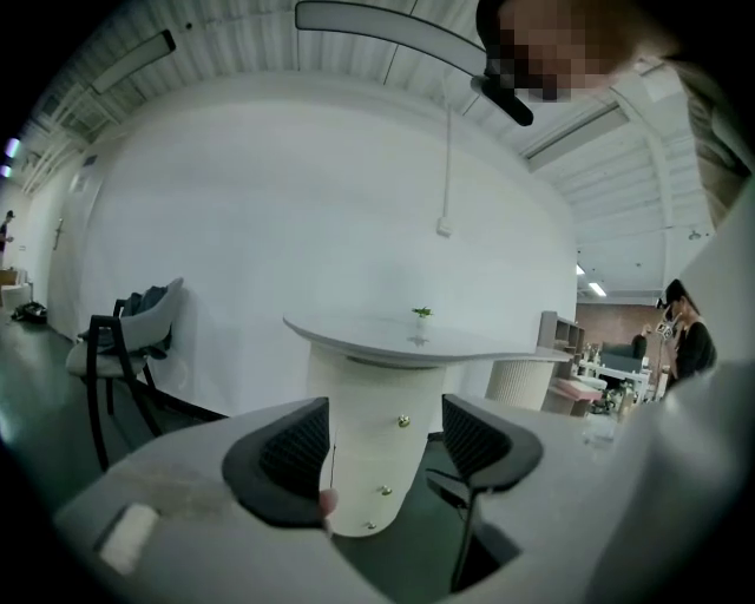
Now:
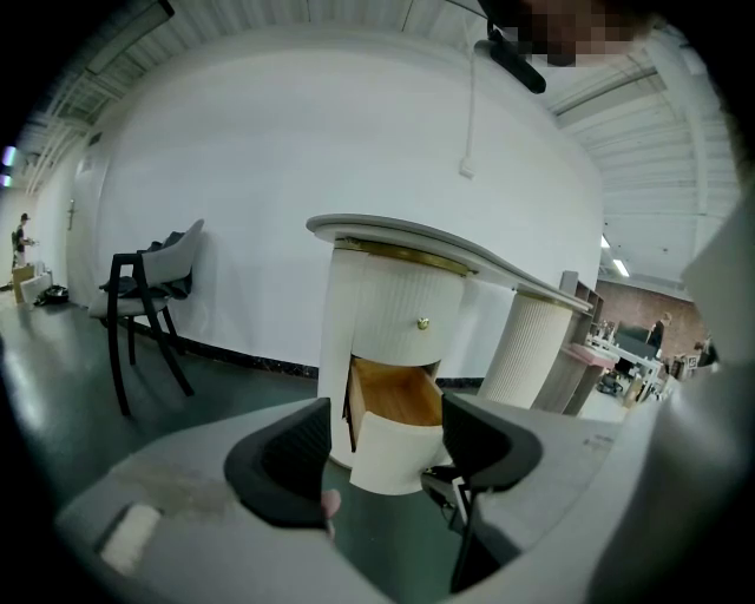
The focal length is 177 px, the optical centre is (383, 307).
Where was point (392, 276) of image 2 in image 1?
[369, 381]
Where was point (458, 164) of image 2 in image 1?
[435, 224]
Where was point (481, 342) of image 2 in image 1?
[467, 394]
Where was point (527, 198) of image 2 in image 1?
[503, 248]
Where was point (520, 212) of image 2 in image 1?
[497, 263]
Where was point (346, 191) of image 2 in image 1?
[326, 256]
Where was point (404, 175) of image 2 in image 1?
[383, 238]
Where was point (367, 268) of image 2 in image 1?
[344, 371]
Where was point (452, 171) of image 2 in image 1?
[430, 231]
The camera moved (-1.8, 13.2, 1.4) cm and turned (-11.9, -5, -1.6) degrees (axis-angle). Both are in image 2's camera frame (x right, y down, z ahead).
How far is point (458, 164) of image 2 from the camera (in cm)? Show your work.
Same point in image 1: (435, 224)
Lens distortion: too large to triangulate
Depth by eye ≈ 76.4 cm
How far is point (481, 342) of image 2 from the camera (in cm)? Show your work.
Same point in image 1: (467, 394)
Lens distortion: too large to triangulate
Depth by eye ≈ 105.7 cm
